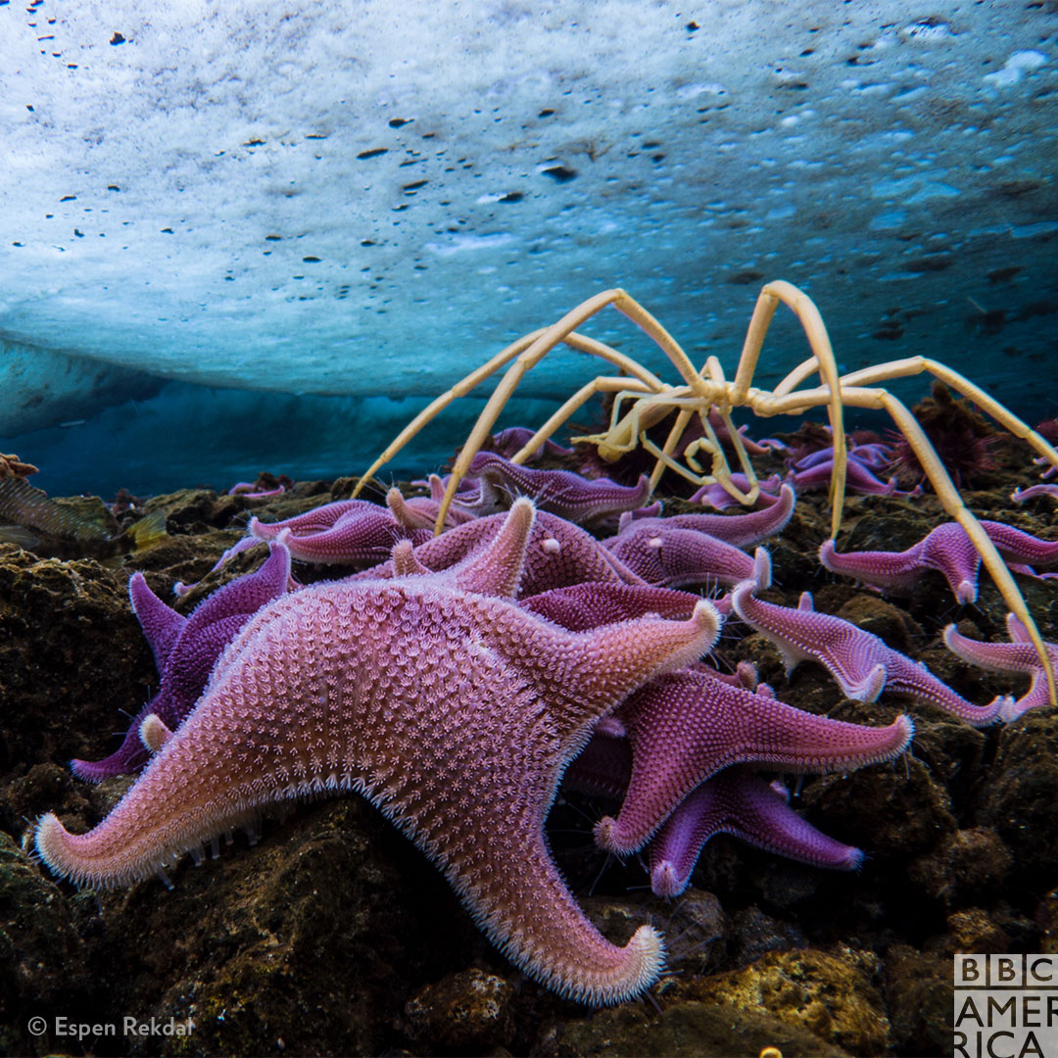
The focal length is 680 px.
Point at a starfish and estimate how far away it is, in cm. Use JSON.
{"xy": [411, 743], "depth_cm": 12.1}
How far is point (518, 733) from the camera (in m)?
0.13
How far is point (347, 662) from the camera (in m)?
0.13
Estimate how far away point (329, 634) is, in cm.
13.1
